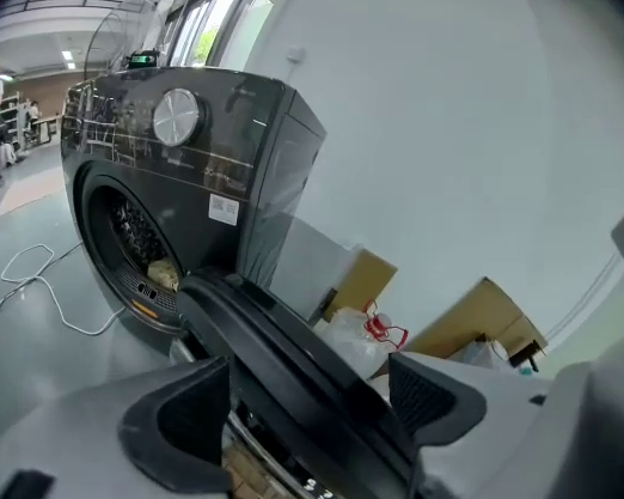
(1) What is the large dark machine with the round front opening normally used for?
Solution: Washing or drying laundry
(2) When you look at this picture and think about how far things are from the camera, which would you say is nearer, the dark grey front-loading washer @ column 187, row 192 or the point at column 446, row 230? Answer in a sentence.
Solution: The dark grey front-loading washer @ column 187, row 192 is nearer.
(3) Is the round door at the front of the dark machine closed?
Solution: No, the round door is open.
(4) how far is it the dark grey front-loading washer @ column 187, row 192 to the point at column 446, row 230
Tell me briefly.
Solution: About 87.9 centimetres.
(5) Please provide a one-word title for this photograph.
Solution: Laundry
